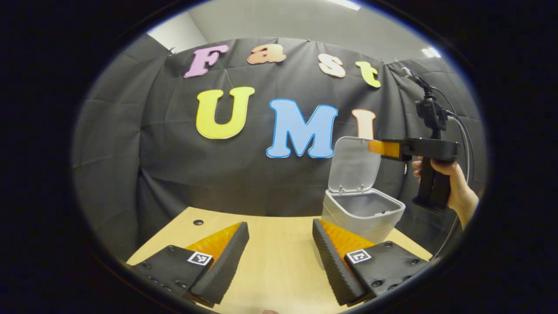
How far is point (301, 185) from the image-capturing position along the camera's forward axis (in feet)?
2.307

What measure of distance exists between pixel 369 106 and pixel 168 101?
4.050 ft

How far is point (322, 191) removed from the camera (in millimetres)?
713

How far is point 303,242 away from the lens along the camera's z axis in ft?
1.610

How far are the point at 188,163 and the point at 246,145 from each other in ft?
1.120

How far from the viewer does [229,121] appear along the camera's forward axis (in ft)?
2.098

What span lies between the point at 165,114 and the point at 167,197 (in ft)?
1.941

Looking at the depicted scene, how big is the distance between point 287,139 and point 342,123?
0.315m

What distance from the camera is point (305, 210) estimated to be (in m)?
0.732

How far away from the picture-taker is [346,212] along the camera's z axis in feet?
0.923

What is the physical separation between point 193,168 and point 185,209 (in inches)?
13.02

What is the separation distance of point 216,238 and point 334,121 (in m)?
0.724

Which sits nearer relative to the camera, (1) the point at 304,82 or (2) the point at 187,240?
(2) the point at 187,240

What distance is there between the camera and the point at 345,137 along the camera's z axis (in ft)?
1.195

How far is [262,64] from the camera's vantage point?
59.3 centimetres

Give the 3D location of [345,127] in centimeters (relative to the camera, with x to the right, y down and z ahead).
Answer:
(36.4, -20.2, 65.5)

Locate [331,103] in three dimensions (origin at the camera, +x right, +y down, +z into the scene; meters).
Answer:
(0.291, -0.341, 0.636)

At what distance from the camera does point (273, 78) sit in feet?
2.003

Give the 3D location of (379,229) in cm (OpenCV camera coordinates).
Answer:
(27.2, 20.4, 24.6)

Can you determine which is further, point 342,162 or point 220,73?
point 220,73
